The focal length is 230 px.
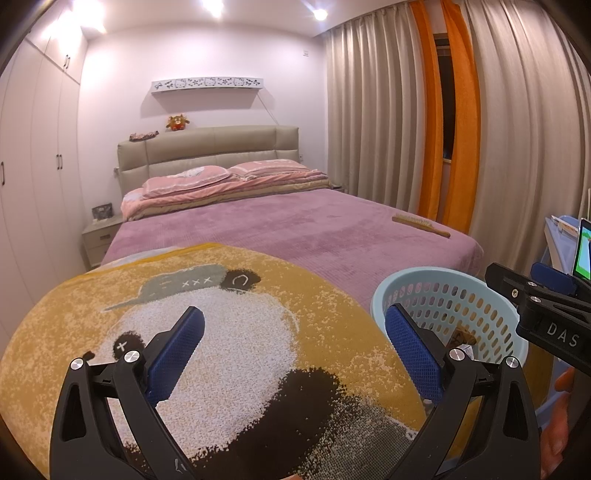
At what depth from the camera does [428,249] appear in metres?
0.829

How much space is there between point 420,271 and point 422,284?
2.7 cm

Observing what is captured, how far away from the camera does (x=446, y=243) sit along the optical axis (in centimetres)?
88.6

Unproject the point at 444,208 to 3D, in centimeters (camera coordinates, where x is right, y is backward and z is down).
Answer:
(123.6, -159.2, -29.9)

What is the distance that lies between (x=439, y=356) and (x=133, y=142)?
7.405 feet

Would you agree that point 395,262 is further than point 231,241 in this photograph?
No

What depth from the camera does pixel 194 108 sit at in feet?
5.859

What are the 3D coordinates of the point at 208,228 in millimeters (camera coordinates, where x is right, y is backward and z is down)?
(-425, -1050, -77)

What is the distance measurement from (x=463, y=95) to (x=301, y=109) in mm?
1826

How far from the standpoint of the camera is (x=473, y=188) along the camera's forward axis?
1.292 metres

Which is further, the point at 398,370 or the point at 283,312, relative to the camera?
the point at 283,312

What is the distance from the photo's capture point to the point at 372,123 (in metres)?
1.938

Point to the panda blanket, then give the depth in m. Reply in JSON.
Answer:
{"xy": [222, 332], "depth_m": 0.214}

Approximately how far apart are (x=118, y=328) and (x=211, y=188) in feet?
4.742

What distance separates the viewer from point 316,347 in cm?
19.9

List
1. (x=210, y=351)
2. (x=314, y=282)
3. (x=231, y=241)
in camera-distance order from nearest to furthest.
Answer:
(x=210, y=351)
(x=314, y=282)
(x=231, y=241)

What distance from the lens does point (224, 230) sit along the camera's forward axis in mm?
1024

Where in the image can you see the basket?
(491, 318)

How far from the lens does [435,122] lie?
138.9 cm
